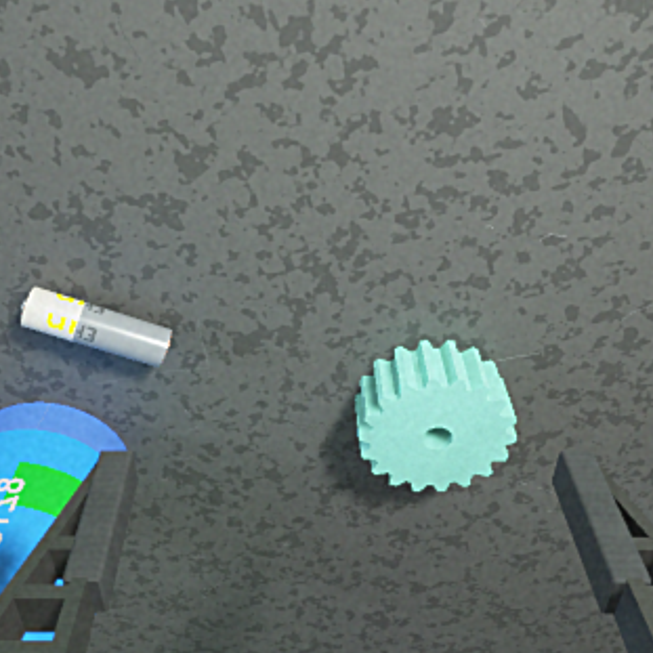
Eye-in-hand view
Compared with the jaws, the battery at column 95, row 326 is off to the left.
The estimated depth of point column 353, row 500 from the camera is 12.7 inches.
Depth-wise, along the approach, the gear at column 433, row 402 lies in front of the fingers by 3.6 inches.
Relative to my fingers, the gear at column 433, row 402 is on my right.
The lateral correction needed for point column 635, row 148 is to the right.
